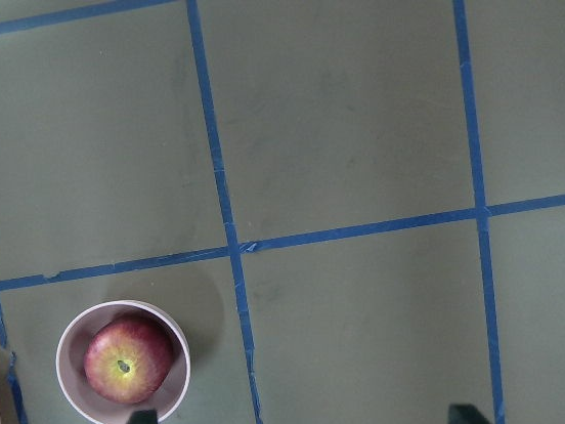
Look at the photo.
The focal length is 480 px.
* **camera-to-bowl located at [102, 412] distance:** 43.4 centimeters.
* **object width the apple located at [127, 358]:** 7.6 centimeters.
